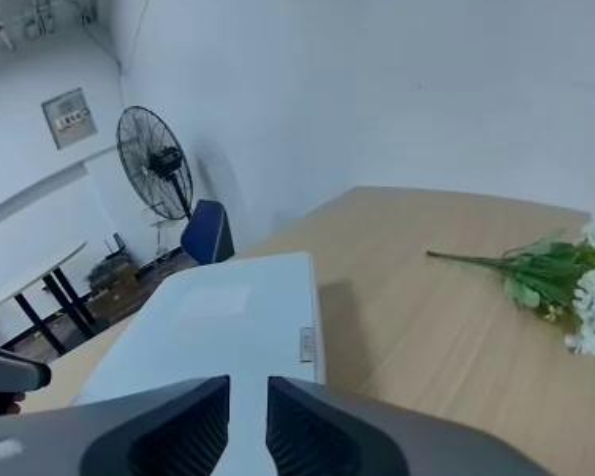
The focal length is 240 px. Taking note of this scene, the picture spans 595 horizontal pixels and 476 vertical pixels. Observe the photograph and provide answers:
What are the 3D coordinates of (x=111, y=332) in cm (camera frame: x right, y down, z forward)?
(-35.0, 17.7, 34.6)

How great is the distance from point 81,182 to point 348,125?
2.704m

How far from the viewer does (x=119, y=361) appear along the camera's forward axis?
6.33 inches

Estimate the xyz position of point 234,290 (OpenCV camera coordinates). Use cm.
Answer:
(-7.4, 6.2, 27.3)

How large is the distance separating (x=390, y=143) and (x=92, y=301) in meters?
2.815

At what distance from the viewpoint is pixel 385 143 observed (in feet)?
2.075

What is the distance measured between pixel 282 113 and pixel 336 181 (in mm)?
317

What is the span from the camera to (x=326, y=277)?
1.205ft

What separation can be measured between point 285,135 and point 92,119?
2.438 meters

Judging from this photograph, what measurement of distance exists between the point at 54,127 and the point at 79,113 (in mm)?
306

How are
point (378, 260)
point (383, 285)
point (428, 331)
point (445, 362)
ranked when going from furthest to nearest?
point (378, 260) → point (383, 285) → point (428, 331) → point (445, 362)

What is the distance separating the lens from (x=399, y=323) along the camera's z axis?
0.256 metres

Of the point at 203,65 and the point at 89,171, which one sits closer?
the point at 203,65

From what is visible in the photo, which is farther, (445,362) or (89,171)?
(89,171)

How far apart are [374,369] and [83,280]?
10.145 ft

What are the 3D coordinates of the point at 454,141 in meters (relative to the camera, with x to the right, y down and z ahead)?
(0.363, -0.223, 0.504)

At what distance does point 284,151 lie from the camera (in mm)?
922

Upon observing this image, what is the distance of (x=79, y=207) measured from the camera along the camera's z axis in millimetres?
1925

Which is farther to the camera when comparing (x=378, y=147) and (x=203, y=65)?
(x=203, y=65)

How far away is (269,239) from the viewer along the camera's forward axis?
555 mm

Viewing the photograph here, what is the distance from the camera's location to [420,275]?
1.047 ft

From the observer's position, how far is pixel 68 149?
5.713ft

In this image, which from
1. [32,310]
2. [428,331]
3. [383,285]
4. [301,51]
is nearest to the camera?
[428,331]
